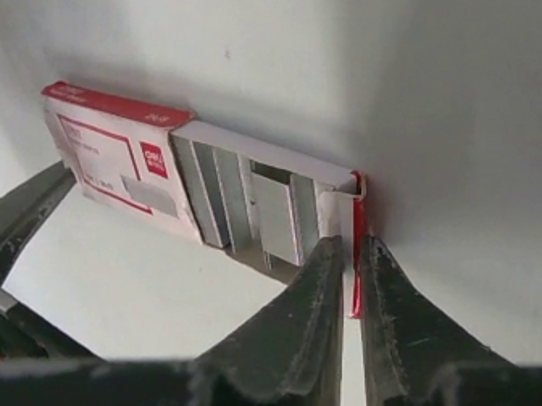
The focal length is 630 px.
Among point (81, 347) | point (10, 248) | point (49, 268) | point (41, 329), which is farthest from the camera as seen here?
point (41, 329)

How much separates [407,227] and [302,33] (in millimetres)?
47

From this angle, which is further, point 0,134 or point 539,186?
point 0,134

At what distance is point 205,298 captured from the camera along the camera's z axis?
0.229 m

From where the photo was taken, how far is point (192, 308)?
0.241m

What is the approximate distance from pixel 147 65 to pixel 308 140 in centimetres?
5.9

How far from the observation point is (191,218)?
0.180 meters

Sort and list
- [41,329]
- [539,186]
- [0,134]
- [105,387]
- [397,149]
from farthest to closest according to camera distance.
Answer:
[41,329], [0,134], [397,149], [539,186], [105,387]

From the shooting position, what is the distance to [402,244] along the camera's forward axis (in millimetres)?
140

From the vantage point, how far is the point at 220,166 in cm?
16.2

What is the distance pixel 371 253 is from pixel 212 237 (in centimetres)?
6.6

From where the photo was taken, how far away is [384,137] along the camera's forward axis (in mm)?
128

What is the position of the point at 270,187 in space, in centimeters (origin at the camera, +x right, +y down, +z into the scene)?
(0.0, -0.4, 15.2)

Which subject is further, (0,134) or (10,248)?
(0,134)

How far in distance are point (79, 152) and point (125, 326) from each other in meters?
0.123

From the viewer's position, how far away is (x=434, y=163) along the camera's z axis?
12.2cm

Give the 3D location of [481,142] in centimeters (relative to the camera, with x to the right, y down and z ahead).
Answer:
(3.9, -1.1, 11.1)

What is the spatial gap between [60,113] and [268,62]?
0.292 feet

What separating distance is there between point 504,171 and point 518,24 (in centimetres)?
2.8

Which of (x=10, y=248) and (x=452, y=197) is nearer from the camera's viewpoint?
(x=452, y=197)

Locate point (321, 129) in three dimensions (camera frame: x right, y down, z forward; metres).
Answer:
(0.012, -0.016, 0.140)

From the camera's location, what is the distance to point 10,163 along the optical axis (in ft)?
0.989

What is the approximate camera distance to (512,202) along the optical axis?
0.113 metres
